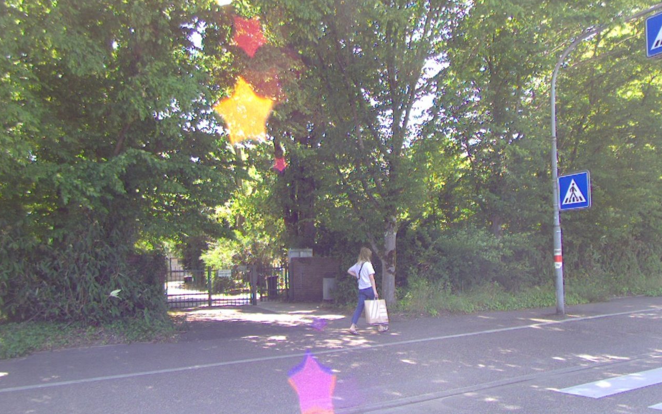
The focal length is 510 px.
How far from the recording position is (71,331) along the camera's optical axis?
27.7 ft

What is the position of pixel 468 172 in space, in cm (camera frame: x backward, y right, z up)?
(-1552, 403, 97)

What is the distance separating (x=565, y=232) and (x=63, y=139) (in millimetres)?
13611

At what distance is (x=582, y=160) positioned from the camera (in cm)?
1779

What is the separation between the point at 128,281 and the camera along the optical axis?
10.6 m

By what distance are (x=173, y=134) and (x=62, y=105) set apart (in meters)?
3.82

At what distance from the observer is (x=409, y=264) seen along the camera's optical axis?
601 inches

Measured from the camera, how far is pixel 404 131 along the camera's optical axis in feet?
46.1

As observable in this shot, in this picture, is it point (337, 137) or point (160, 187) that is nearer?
point (160, 187)

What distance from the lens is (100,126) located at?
33.6 feet

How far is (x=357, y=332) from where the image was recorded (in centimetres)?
960

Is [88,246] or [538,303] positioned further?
[538,303]

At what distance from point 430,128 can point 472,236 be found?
12.0 ft

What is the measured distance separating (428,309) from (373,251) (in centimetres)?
197

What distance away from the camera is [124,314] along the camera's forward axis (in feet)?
32.8

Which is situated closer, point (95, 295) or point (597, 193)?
point (95, 295)

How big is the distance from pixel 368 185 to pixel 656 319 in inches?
278

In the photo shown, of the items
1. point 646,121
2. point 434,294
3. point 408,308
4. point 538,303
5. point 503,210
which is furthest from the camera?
point 646,121

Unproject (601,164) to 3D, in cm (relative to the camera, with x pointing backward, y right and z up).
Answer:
(-2011, 1010, 150)

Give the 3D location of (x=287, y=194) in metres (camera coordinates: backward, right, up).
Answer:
(-21.22, -1.84, 0.50)

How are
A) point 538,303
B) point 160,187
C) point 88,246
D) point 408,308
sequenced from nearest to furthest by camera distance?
point 160,187 → point 88,246 → point 408,308 → point 538,303

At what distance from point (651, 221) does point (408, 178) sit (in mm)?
13526

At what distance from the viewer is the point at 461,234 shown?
14168 mm
